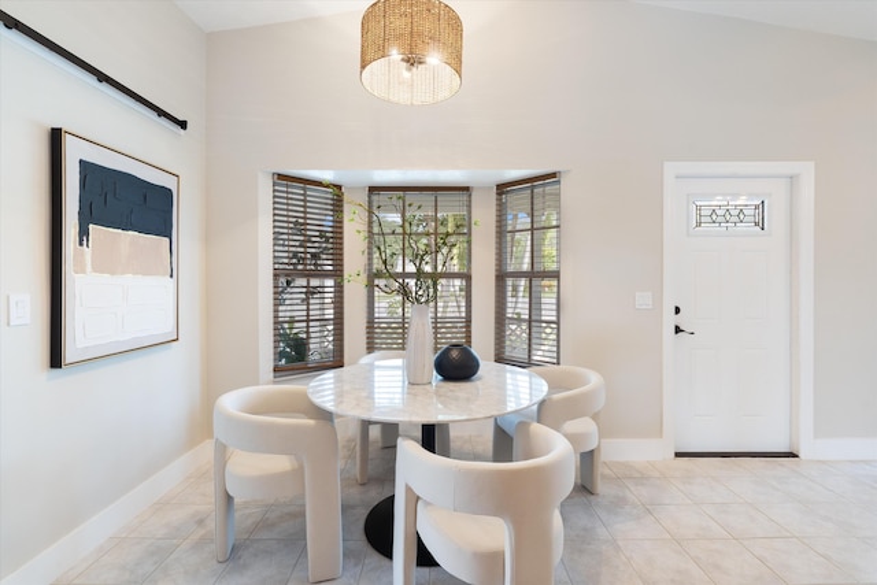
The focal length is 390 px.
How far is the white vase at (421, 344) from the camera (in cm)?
194.3
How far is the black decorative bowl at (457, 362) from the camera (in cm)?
203.3
